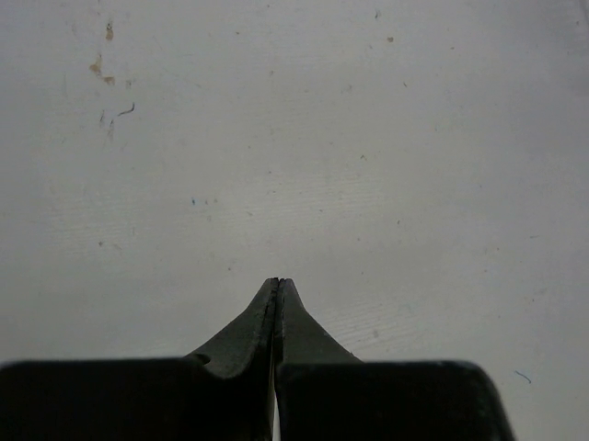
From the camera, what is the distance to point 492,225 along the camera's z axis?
0.366 meters

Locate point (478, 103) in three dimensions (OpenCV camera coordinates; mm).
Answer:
(186, -126, 372)

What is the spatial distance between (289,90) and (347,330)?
0.222m

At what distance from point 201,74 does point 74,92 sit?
0.100 meters

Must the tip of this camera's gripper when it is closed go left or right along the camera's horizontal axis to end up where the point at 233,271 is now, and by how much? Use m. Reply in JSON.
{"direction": "left", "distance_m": 0.048}

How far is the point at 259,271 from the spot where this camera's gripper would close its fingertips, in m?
0.160

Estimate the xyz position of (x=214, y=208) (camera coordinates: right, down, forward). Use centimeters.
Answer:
(-7.2, -1.3, 30.0)

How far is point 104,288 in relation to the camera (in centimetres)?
27.6

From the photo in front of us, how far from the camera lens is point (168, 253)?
0.289 meters

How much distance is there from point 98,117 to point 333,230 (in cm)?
21.5

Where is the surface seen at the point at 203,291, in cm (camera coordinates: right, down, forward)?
(-7.9, 5.6, 29.3)

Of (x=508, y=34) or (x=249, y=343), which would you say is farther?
(x=508, y=34)

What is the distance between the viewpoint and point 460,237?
0.356 meters

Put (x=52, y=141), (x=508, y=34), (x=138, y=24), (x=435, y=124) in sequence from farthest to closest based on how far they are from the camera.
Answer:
(x=508, y=34) > (x=435, y=124) > (x=138, y=24) > (x=52, y=141)

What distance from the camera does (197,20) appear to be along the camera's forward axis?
0.308 metres

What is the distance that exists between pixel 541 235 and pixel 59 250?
45.5cm

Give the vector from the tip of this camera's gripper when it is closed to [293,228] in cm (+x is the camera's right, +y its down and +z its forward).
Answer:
(0.2, -2.0, 16.7)

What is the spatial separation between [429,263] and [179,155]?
24.9 cm

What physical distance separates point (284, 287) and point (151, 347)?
7.90 inches

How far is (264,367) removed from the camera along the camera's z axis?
65mm

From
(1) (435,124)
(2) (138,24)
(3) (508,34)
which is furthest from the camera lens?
(3) (508,34)

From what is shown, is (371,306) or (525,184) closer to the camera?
(371,306)

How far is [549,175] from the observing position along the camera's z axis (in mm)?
389

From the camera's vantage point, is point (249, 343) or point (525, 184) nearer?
point (249, 343)

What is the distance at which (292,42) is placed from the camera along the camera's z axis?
12.90 inches

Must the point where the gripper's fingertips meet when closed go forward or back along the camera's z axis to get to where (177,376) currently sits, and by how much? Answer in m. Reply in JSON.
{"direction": "back", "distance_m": 0.116}

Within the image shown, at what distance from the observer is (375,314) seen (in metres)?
0.328
